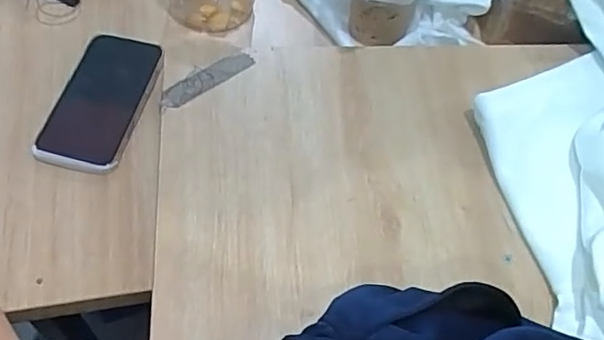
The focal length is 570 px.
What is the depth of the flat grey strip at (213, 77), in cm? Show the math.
Edge pixels: (161, 104), (249, 54)
Physical span ≈ 9.6 cm
Apparent span = sqrt((249 - 161)^2 + (104 - 54)^2) = 101 px
Distance from the camera = focal length * physical span / apparent span = 570 * 9.6 / 101 = 54.2 cm
